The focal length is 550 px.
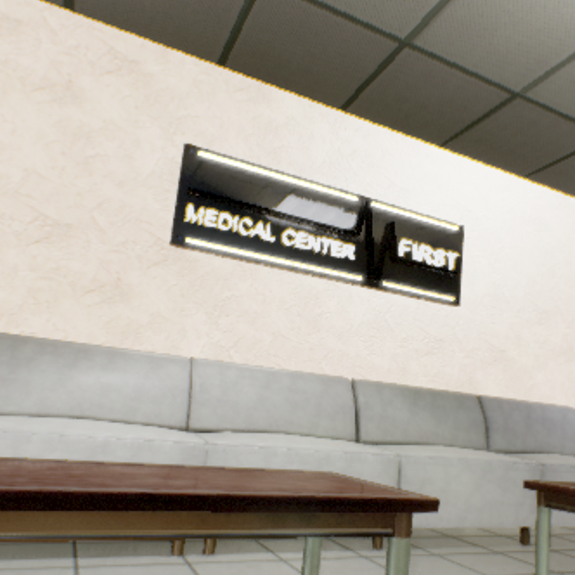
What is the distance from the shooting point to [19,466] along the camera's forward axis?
169 centimetres

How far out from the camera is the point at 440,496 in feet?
11.0

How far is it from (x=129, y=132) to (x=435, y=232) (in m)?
2.53

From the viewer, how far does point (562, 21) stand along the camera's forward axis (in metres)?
3.39

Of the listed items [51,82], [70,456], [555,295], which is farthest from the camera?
[555,295]

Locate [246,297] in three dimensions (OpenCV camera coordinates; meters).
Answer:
(-0.27, 0.09, 4.15)

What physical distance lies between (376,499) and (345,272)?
2992 mm

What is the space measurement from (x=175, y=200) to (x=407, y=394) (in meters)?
2.25

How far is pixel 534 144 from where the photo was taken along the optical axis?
4732 mm

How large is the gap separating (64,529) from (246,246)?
2.99m

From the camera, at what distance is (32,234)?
3748 mm

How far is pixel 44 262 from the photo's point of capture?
3.74 meters

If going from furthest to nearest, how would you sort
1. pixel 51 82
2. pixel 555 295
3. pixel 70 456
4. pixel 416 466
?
pixel 555 295 → pixel 51 82 → pixel 416 466 → pixel 70 456

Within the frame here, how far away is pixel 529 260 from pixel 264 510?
15.1ft

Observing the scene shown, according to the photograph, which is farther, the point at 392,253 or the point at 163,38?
the point at 392,253

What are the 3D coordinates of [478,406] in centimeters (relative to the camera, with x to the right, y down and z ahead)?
(163, 101, 446)

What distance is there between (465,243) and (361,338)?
1.43 metres

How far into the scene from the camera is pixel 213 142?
4.30 meters

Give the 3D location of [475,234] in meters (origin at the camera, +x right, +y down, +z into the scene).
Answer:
(1.76, -0.48, 5.03)

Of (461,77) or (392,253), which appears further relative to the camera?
(392,253)

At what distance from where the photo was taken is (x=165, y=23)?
4044 millimetres

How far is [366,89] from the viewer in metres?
4.37

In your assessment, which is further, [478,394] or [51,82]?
[478,394]
